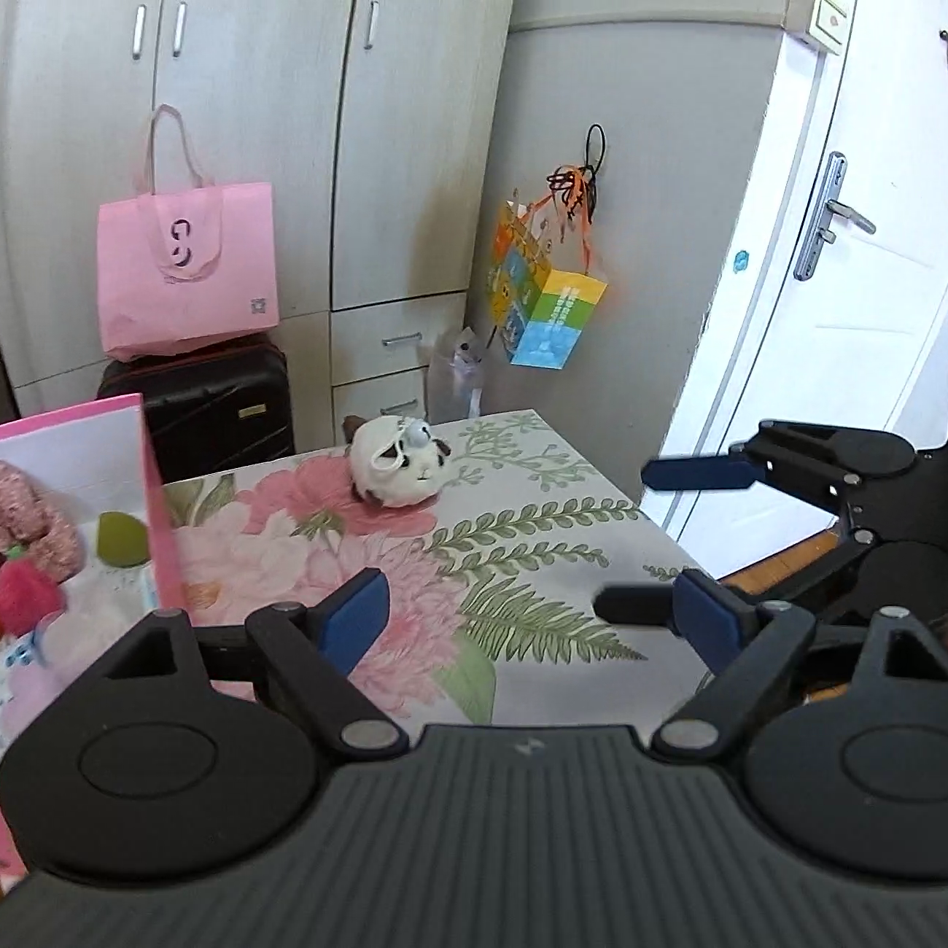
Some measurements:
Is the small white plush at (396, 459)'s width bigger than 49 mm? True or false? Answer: true
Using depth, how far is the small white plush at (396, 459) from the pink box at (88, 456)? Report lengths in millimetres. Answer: Best guess: 247 mm.
